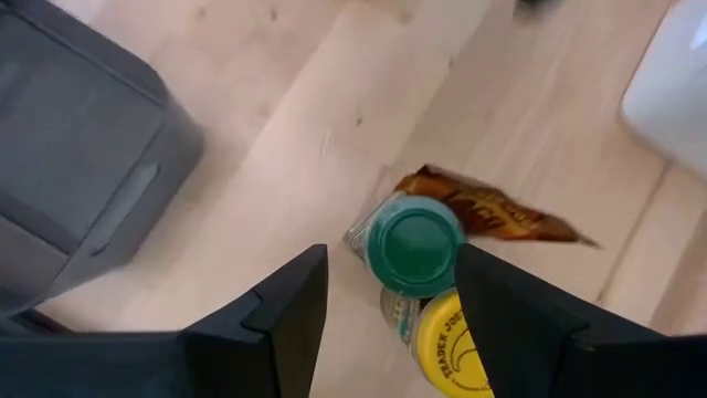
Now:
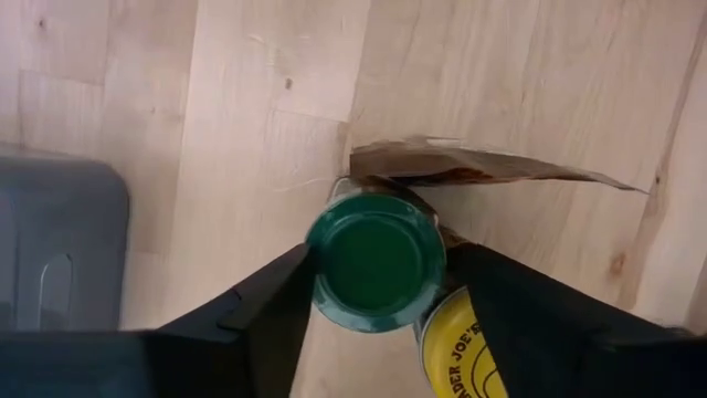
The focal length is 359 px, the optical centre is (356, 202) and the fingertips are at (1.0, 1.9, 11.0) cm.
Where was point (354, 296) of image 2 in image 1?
[396, 265]
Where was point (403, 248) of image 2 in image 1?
[434, 236]
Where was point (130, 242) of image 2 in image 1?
[182, 188]
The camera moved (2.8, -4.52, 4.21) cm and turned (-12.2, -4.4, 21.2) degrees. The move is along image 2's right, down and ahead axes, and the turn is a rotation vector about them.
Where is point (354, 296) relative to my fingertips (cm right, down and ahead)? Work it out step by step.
Same point in image 1: (396, 265)
Lens distortion: small
Corrected for the turn = (396, 265) rotated by (12.2, 4.4, -21.2) degrees = (429, 166)
Shift in y = 166 - 296 = -130 px
Pixels from centre = 166 - 202 = -36 px
Depth = (focal length · move down - pixels from centre · move ahead) / shift = (359 · (-4.52) - (-36) · 4.21) / (-130) = (-1622.68 - (-151.56)) / (-130) = -1471.12 / (-130) = 11.3 cm
Right of the camera = (x - centre x) · depth / focal length = (354 - 356) · 11.3 / 359 = -0.1 cm
Down from the camera = (y - centre y) · depth / focal length = (296 - 202) · 11.3 / 359 = 3.0 cm
Offset = (right, down, depth) - fingertips = (-0.1, 3.0, 11.3) - (1.0, 1.9, 11.0) = (-1.1, 1.1, 0.3) cm
Is that point where the fingertips would close? maybe
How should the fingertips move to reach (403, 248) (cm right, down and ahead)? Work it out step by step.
Same point in image 1: (434, 236)
Lens distortion: small
Corrected for the turn = (434, 236) rotated by (12.2, 4.4, -21.2) degrees = (457, 124)
Shift in y = 124 - 248 = -124 px
Pixels from centre = 124 - 202 = -78 px
Depth = (focal length · move down - pixels from centre · move ahead) / shift = (359 · (-4.52) - (-78) · 4.21) / (-124) = (-1622.68 - (-328.38)) / (-124) = -1294.3 / (-124) = 10.4 cm
Right of the camera = (x - centre x) · depth / focal length = (403 - 356) · 10.4 / 359 = 1.4 cm
Down from the camera = (y - centre y) · depth / focal length = (248 - 202) · 10.4 / 359 = 1.3 cm
Offset = (right, down, depth) - fingertips = (1.4, 1.3, 10.4) - (1.0, 1.9, 11.0) = (0.4, -0.6, -0.6) cm
Is that point where the fingertips would close? yes
